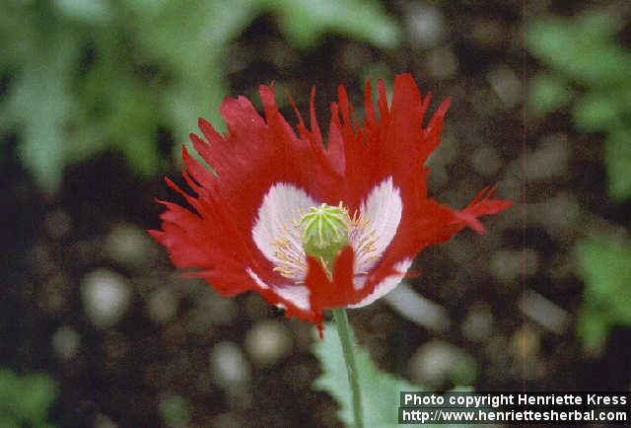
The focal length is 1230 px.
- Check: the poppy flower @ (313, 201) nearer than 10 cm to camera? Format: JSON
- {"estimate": false}
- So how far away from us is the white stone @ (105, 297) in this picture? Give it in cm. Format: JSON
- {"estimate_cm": 54.3}
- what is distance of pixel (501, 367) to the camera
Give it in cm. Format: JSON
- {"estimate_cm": 50.3}
